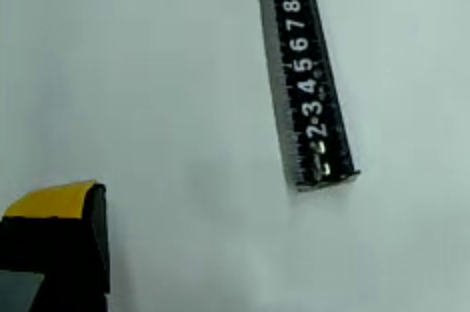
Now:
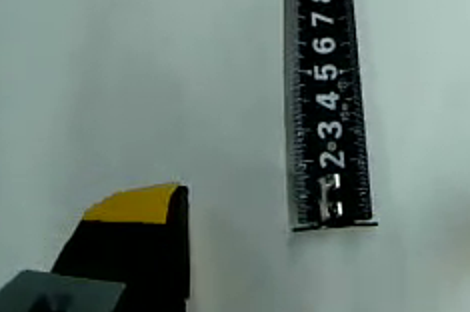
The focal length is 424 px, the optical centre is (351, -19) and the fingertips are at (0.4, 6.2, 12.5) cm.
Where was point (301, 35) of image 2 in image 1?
[280, 37]
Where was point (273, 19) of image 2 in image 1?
[251, 30]
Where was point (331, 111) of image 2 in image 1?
[311, 94]
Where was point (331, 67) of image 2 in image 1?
[306, 60]
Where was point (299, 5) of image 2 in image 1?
[275, 14]
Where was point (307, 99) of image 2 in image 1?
[291, 86]
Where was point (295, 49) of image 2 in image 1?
[276, 48]
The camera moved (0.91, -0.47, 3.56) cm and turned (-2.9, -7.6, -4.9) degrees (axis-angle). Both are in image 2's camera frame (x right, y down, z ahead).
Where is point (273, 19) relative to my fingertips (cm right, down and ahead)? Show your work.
Match in image 1: (251, 30)
Lens distortion: small
With the camera's turn undone = (251, 30) rotated by (2.9, 7.6, 4.9) degrees = (306, 1)
Shift in x = 306 - 273 = 33 px
Pixels from centre = 306 - 351 = -45 px
Depth = (focal length · move right - pixels from centre · move ahead) / shift = (424 · 0.91 - (-45) · 3.56) / 33 = (385.84 - (-160.2)) / 33 = 546.04 / 33 = 16.5 cm
Right of the camera = (x - centre x) · depth / focal length = (273 - 351) · 16.5 / 424 = -3.0 cm
Down from the camera = (y - centre y) · depth / focal length = (19 - (-19)) · 16.5 / 424 = 1.5 cm
From the fingertips = (right, down, depth) - fingertips = (-3.0, 1.5, 16.5) - (0.4, 6.2, 12.5) = (-3.4, -4.7, 4.0) cm
Between the fingers? no
